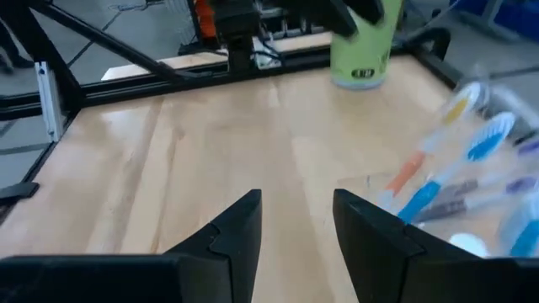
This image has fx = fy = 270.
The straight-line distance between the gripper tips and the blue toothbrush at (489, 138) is 12.1 centimetres.
